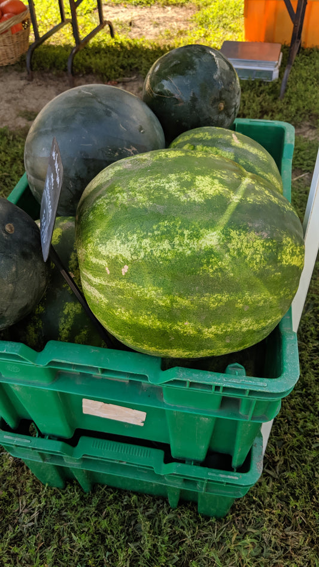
> how far away is the large striped watermelon located at (187,253) from the black chalkboard sign located at (47,236)
(A) 1.9 inches
(B) 7.6 inches
(C) 4.8 inches
(D) 3.1 inches
(B) 7.6 inches
> Is the dark green watermelon located at (88,137) nearer the camera than the large striped watermelon located at (187,253) is?
(A) No
(B) Yes
(A) No
> Which is nearest the camera out of the white label sticker on crate located at (113,412) and the black chalkboard sign located at (47,236)?
(A) the white label sticker on crate
(B) the black chalkboard sign
(B) the black chalkboard sign
> Which is at a greater distance from the camera, the point at (124,283) or the point at (122,136)?
(A) the point at (124,283)
(B) the point at (122,136)
(B) the point at (122,136)
> distance camera the point at (90,447)
(A) 46.6 inches
(B) 26.3 inches
(A) 46.6 inches
